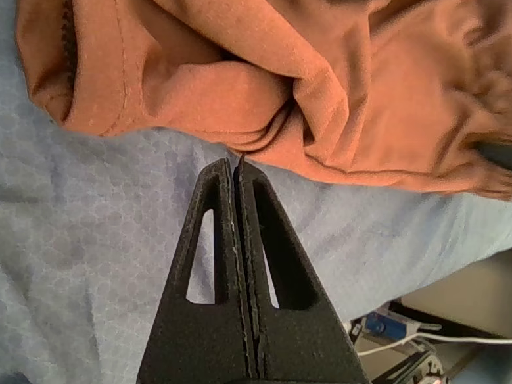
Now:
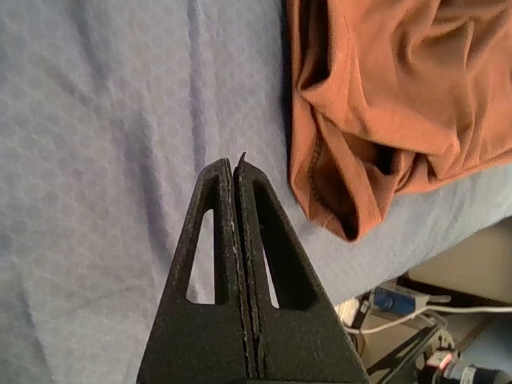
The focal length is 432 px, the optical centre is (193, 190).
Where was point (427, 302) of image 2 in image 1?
[418, 329]
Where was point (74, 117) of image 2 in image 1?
[139, 149]
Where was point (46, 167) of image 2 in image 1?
[114, 190]
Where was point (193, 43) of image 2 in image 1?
hidden
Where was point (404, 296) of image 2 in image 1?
[396, 322]
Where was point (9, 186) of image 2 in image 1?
[85, 205]
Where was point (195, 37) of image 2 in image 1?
hidden
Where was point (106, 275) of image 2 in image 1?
[151, 285]
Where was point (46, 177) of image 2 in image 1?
[113, 199]
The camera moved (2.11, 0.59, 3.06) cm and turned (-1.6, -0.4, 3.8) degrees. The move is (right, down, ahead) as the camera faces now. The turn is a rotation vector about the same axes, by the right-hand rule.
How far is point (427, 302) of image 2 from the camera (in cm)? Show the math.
In image 1: (418, 329)
Lens distortion: small
Corrected for the turn = (418, 329) rotated by (1.6, 0.4, -3.8) degrees = (428, 301)
Shift in x = 428 - 427 = 1 px, too small to triangulate
Depth by eye ~ 144.2 cm
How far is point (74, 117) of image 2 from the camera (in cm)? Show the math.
In image 1: (139, 149)
Lens distortion: small
Corrected for the turn = (139, 149) rotated by (1.6, 0.4, -3.8) degrees = (139, 140)
Shift in x = 139 - 74 = 65 px
Pixels from centre = 139 - 193 = -54 px
Depth = (focal length * move right - pixels from centre * move ahead) / shift = (432 * 2.11 - (-54) * 3.06) / 65 = (911.52 - (-165.24)) / 65 = 1076.76 / 65 = 16.6 cm
